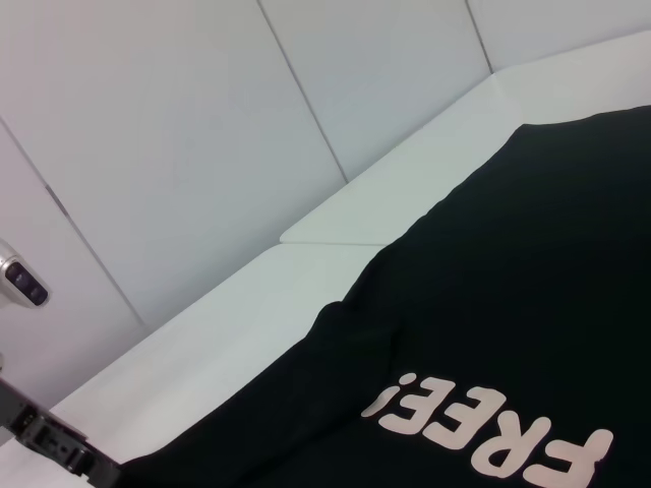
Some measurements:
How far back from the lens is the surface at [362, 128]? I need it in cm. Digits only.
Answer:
105.0
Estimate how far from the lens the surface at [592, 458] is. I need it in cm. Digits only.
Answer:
32.0
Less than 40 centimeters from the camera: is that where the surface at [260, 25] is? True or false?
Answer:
false
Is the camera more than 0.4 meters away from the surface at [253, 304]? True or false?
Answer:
true
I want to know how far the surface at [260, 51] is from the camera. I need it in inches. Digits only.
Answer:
37.0
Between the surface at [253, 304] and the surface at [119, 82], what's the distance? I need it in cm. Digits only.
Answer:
36.1
